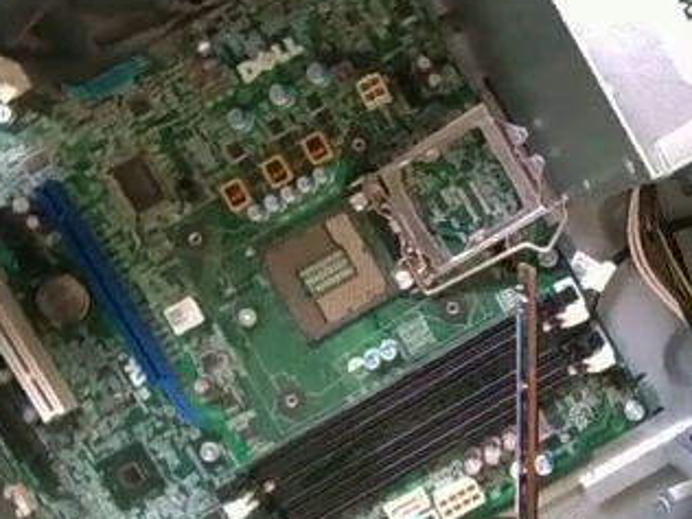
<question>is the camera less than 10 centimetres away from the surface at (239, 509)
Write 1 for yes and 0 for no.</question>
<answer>0</answer>
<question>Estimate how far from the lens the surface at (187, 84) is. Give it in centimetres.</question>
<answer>35.7 centimetres.</answer>
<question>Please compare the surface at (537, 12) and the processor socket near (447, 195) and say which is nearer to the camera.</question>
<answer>I'd say the surface at (537, 12).</answer>
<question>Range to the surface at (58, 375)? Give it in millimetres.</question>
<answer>Maybe 358 millimetres.</answer>
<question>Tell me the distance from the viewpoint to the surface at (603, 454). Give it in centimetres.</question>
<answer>Approximately 35.0 centimetres.</answer>
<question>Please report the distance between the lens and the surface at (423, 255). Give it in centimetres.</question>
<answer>34.3 centimetres.</answer>
